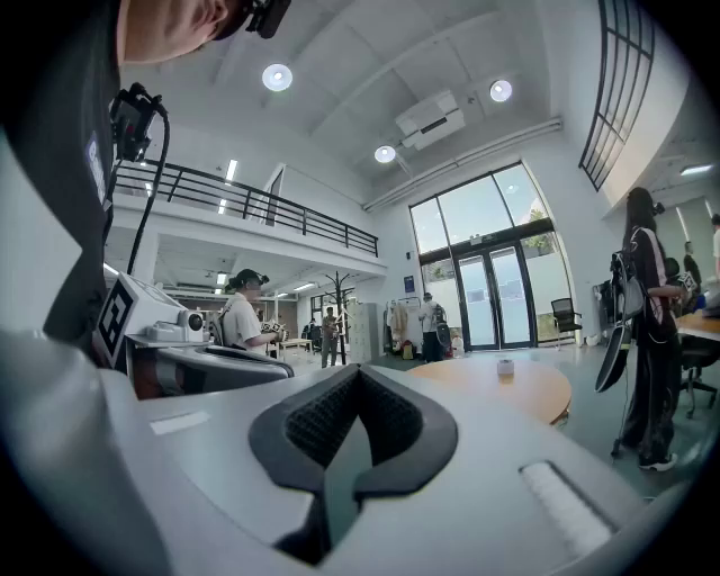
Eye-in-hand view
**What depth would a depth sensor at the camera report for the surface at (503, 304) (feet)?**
The surface at (503, 304) sits about 10.2 ft away.

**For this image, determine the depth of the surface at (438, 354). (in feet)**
It's about 10.8 ft away.

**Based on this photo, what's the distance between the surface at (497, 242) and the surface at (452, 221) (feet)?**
approx 4.1 ft

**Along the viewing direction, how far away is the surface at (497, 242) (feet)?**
Somewhere near 10.5 ft.

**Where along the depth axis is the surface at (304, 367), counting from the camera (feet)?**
13.6 ft.

